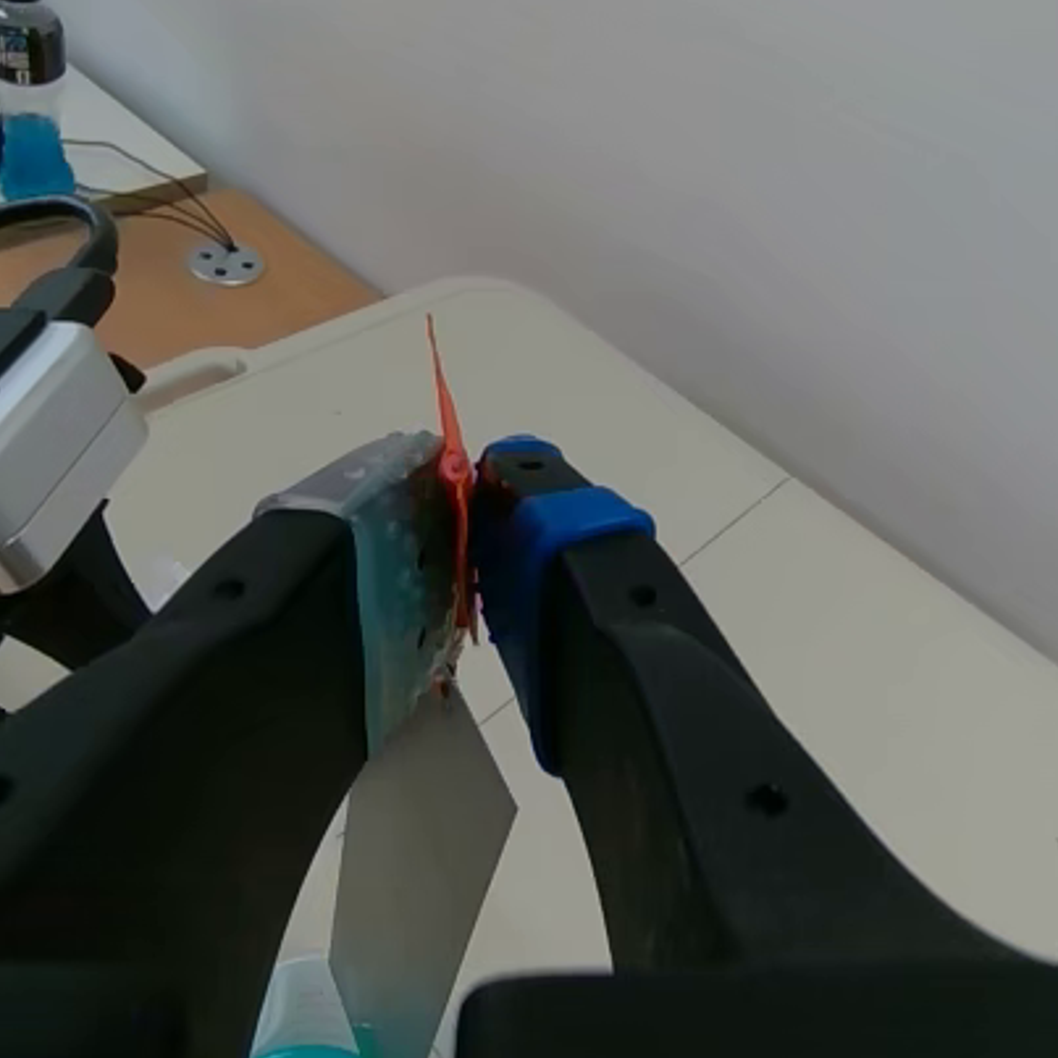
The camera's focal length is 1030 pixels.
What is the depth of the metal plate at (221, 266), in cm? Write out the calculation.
Actual span ≈ 7.4 cm
Opposite edges: (187, 261), (263, 268)
Span in the image = √((263 − 187)² + (268 − 261)²) = 76 px
Distance = focal length × actual span / span in the image = 1030 × 7.4 / 76 = 100.3 cm
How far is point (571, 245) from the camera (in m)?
0.86
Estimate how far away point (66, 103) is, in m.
1.16
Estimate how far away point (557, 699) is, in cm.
10.4
